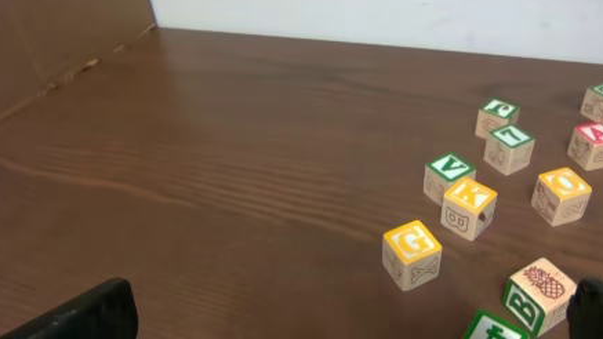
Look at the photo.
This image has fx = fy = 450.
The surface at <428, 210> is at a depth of 36 centimetres.
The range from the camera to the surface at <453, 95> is 49 centimetres.
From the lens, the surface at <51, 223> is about 40 centimetres away.
